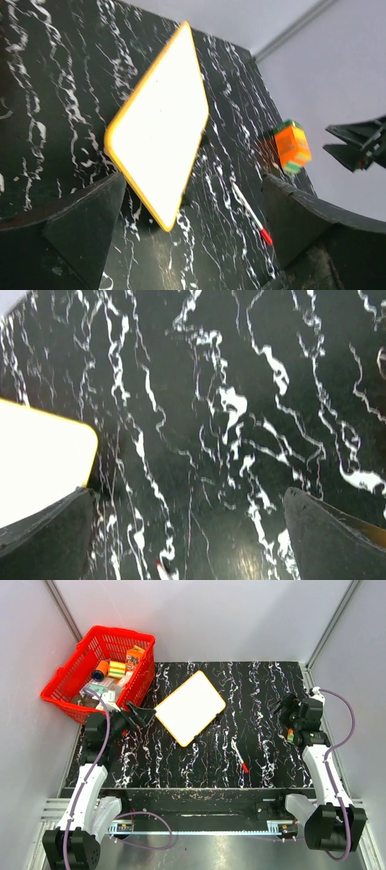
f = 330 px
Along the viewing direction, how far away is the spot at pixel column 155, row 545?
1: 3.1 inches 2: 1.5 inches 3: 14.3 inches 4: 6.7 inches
3: 14.3 inches
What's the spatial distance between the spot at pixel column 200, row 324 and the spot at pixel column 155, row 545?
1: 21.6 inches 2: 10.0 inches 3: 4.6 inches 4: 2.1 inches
2: 10.0 inches
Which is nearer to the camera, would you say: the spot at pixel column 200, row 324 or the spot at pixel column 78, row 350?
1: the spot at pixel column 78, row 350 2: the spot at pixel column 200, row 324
2: the spot at pixel column 200, row 324
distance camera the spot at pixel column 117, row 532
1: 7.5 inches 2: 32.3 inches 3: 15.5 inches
3: 15.5 inches
